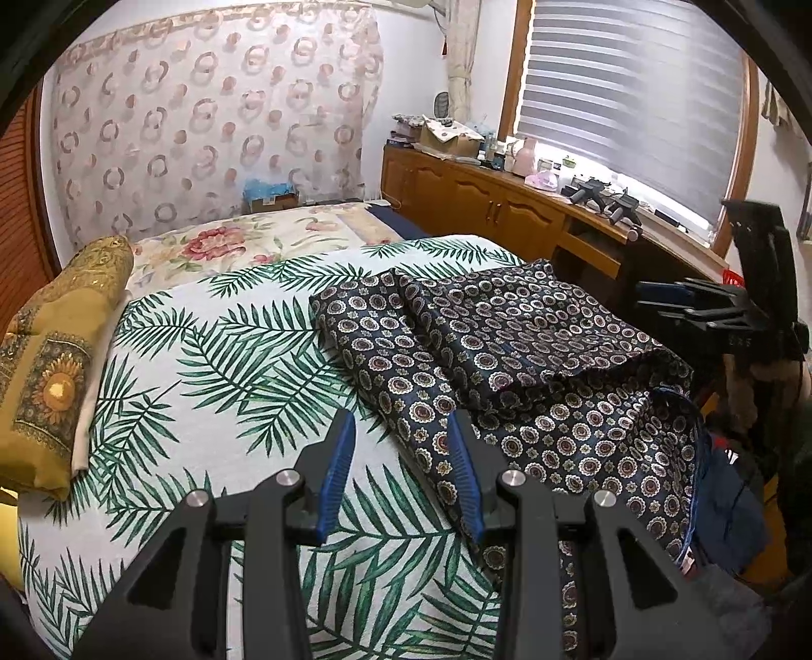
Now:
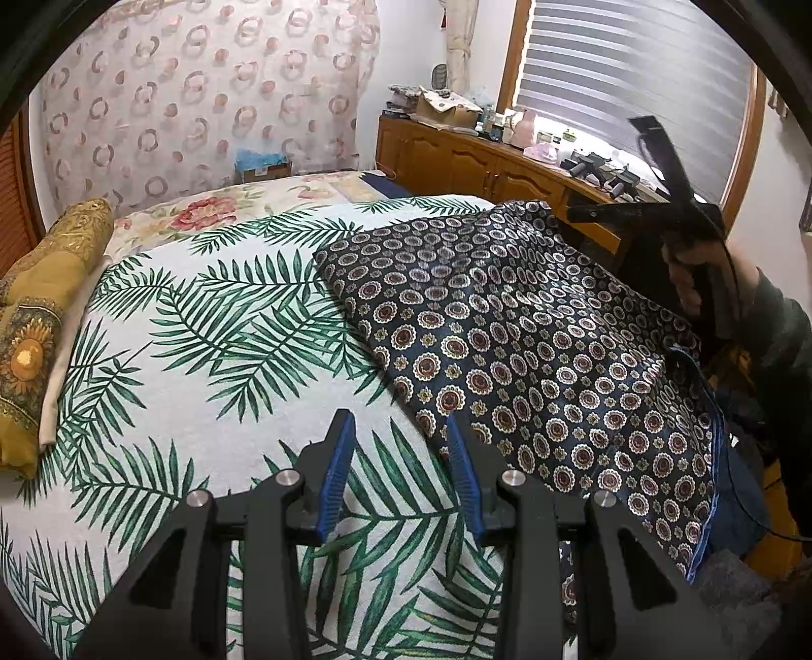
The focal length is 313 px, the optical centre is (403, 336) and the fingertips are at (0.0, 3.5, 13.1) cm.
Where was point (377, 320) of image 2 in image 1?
[373, 368]
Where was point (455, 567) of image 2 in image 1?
[453, 578]
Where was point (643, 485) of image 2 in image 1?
[631, 506]
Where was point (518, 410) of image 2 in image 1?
[507, 449]
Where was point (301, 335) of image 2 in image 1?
[319, 380]
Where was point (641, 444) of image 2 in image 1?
[629, 469]
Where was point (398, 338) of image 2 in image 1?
[395, 384]
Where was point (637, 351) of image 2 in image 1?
[620, 390]
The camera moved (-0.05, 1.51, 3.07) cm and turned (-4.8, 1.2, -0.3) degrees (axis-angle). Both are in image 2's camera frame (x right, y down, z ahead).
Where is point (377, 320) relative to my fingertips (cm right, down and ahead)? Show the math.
Same point in image 1: (373, 368)
Lens distortion: small
With the camera's turn undone = (373, 368) rotated by (4.8, -1.2, 0.3) degrees = (366, 342)
Disparity in y = 342 - 320 = 22 px
Pixels from centre = 342 - 336 = 6 px
Depth = (focal length * move down - pixels from centre * move ahead) / disparity = (313 * 1.51 - 6 * 3.07) / 22 = (472.63 - 18.42) / 22 = 454.21 / 22 = 20.6 cm
Right of the camera = (x - centre x) * depth / focal length = (377 - 403) * 20.6 / 313 = -1.7 cm
Down from the camera = (y - centre y) * depth / focal length = (320 - 336) * 20.6 / 313 = -1.1 cm
Offset = (right, down, depth) - fingertips = (-1.7, -1.1, 20.6) - (0.0, 3.5, 13.1) = (-1.7, -4.6, 7.5) cm
Between the fingers? no
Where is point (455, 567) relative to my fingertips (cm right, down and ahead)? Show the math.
Same point in image 1: (453, 578)
Lens distortion: too large to triangulate
Estimated depth ~ 12.3 cm
Right of the camera ~ 2.6 cm
Down from the camera ~ 11.5 cm
Offset = (right, down, depth) - fingertips = (2.6, 11.5, 12.3) - (0.0, 3.5, 13.1) = (2.6, 8.0, -0.8) cm
Between the fingers? no
